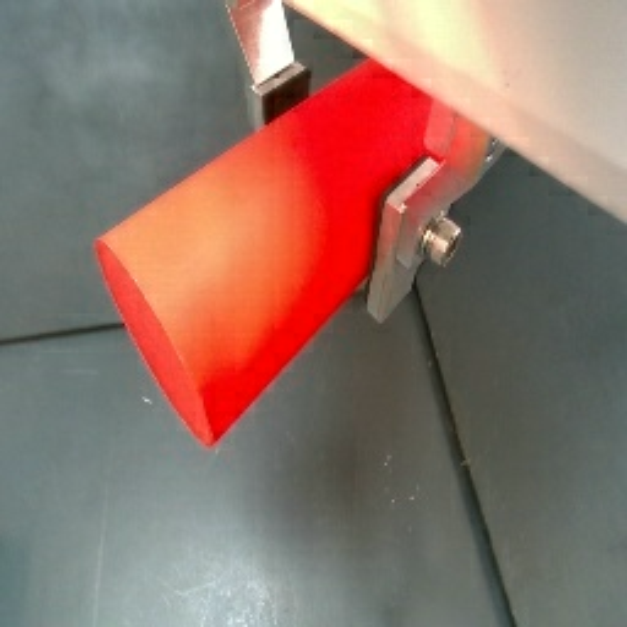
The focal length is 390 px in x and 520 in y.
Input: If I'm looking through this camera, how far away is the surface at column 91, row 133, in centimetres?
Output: About 28.4 centimetres.
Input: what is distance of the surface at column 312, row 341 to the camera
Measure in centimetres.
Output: About 31.6 centimetres.
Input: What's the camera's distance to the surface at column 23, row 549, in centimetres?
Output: About 24.7 centimetres.
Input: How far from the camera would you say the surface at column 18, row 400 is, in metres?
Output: About 0.291 metres.
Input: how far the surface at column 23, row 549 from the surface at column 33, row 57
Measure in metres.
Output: About 0.254 metres.
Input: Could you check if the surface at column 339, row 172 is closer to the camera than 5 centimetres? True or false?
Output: False.
